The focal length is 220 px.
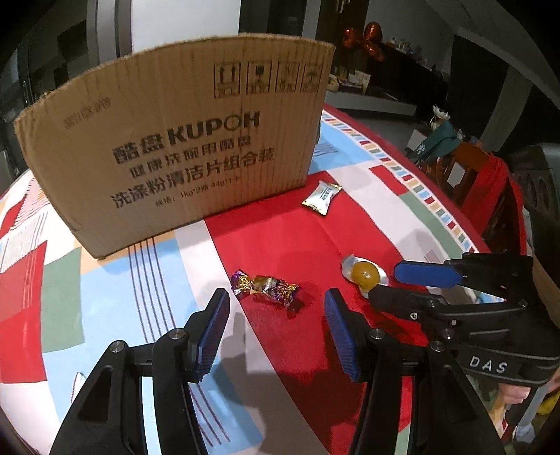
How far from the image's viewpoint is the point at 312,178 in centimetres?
24.5

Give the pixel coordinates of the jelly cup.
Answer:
[366, 273]

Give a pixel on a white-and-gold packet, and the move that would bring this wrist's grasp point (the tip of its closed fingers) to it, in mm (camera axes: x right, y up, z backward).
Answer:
(322,197), offset (46, 76, -82)

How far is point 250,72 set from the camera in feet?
0.343

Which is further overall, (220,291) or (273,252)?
(273,252)

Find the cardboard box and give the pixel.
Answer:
(175,151)

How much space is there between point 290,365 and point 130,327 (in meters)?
0.123

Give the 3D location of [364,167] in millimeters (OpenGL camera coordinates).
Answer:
(124, 100, -277)

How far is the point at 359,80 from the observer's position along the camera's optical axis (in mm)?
1870

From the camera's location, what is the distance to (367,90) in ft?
6.567

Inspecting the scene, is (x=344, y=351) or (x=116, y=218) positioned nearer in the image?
(x=344, y=351)

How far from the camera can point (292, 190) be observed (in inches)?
8.96

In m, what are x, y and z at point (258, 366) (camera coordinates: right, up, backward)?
(-0.013, -0.086, -0.126)

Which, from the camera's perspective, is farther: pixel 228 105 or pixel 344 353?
pixel 228 105

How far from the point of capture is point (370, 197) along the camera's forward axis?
0.782 feet

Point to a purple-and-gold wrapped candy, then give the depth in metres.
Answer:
[266, 289], 0.141 metres

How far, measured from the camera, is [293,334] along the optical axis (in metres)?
0.141

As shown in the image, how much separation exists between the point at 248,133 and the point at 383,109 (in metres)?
2.990

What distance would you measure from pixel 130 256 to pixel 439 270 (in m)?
0.255

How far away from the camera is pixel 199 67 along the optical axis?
0.287 ft

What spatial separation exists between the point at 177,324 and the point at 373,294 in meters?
0.139
